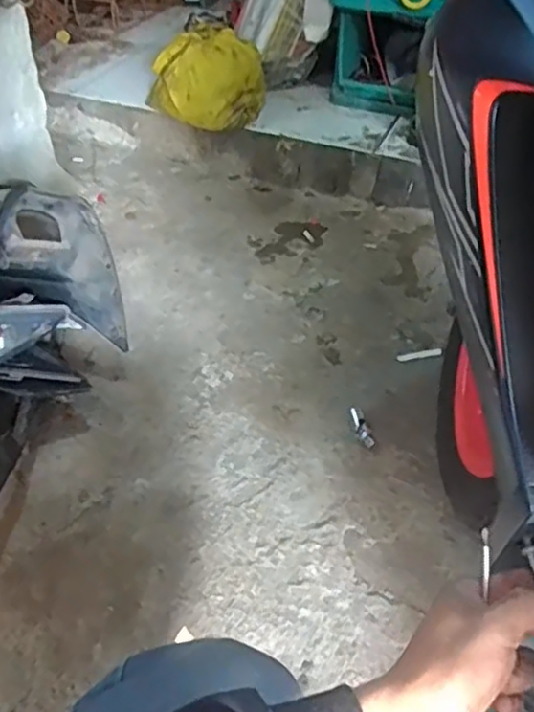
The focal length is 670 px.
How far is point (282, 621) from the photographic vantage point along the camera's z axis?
0.819 meters

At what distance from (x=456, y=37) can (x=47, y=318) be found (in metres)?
0.661

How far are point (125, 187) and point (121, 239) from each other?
237 millimetres

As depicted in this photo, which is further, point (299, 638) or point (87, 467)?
point (87, 467)

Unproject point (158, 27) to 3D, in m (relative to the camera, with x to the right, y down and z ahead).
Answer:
(-0.353, -1.068, 2.148)

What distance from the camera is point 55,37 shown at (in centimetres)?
198.5

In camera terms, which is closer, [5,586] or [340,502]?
[5,586]

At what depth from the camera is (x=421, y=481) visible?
0.961 meters

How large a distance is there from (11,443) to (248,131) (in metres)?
0.998

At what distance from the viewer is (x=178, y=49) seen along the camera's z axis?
1536 mm

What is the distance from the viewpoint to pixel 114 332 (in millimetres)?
1010

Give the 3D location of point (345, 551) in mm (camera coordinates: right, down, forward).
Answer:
(104, 259, 888)

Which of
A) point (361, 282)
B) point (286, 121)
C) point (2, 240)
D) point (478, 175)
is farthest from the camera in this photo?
point (286, 121)

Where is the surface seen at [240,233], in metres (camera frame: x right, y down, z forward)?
(-0.057, -0.262, 1.429)

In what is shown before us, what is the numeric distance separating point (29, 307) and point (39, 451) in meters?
0.222

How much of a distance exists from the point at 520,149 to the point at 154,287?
0.964m

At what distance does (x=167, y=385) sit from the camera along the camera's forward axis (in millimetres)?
1096

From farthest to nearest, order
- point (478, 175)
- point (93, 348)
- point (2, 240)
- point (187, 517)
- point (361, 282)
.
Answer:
1. point (361, 282)
2. point (93, 348)
3. point (187, 517)
4. point (2, 240)
5. point (478, 175)

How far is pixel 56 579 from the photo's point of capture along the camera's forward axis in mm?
861

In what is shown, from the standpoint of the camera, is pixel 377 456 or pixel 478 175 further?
pixel 377 456

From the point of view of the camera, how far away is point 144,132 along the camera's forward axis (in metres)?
1.657

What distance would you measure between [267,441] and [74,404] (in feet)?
1.046

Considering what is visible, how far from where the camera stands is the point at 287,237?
1426 millimetres
